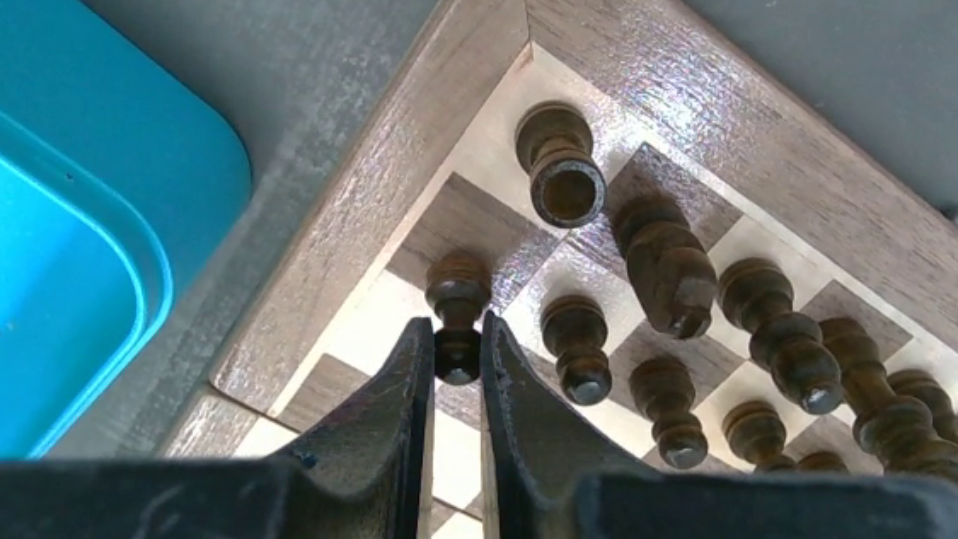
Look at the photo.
For the log: distance between the board at pixel <549, 17> and the blue tray at pixel <91, 185>? (in millimeters) No need to be exact.
The distance separating the board at pixel <549, 17> and the blue tray at pixel <91, 185> is roughly 92 millimeters.

I'd like to know the width of the dark pawn at pixel <788, 350>. (in millimeters) No need to be exact.
The true width of the dark pawn at pixel <788, 350> is 14 millimeters.

